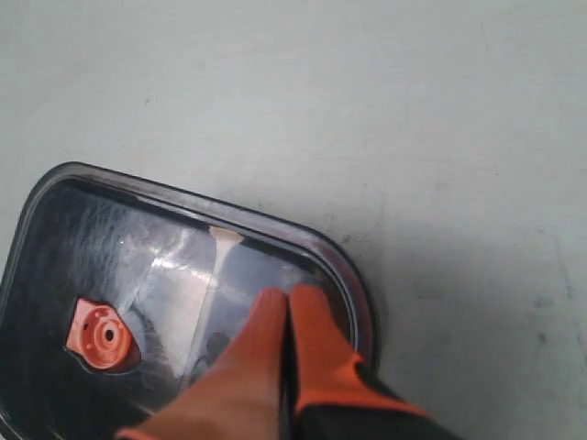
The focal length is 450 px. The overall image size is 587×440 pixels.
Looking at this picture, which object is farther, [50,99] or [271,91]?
[50,99]

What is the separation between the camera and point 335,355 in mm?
83

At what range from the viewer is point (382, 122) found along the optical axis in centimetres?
24.9

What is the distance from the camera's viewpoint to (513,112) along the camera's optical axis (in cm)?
21.9

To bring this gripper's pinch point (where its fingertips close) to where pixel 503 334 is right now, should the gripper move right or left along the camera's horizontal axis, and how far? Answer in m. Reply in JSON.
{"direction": "right", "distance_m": 0.095}

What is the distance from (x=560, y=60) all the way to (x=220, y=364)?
8.42 inches

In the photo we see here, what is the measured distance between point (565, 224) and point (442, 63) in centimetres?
10.0

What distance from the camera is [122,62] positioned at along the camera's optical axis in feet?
1.187

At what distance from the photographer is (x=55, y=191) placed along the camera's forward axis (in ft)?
0.821

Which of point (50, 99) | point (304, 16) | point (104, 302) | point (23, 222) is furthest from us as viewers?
point (50, 99)

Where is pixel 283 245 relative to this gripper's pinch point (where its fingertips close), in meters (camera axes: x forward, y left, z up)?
(0.077, 0.003, 0.013)

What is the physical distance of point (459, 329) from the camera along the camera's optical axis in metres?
0.213

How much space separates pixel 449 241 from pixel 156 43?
0.260m

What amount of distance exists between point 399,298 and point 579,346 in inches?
3.02

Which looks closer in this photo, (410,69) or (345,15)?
(410,69)

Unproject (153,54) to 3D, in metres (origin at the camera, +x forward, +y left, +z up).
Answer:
(0.346, 0.105, 0.112)

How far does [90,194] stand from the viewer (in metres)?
0.242

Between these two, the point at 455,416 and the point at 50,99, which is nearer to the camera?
the point at 455,416

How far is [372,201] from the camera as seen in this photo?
244 millimetres

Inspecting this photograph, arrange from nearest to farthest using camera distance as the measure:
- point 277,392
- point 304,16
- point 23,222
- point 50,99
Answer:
1. point 277,392
2. point 23,222
3. point 304,16
4. point 50,99

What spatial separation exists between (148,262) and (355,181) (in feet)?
0.384

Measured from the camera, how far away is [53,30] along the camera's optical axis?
416 millimetres

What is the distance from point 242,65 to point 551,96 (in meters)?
0.184

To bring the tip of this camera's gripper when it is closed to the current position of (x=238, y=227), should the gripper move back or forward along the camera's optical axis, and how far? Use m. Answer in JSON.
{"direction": "forward", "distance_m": 0.088}

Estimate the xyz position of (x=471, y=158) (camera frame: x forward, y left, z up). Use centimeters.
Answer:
(22.4, -8.9, 2.1)

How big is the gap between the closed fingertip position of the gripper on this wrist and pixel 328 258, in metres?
0.068

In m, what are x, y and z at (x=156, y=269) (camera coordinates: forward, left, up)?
(0.225, 0.067, -0.034)
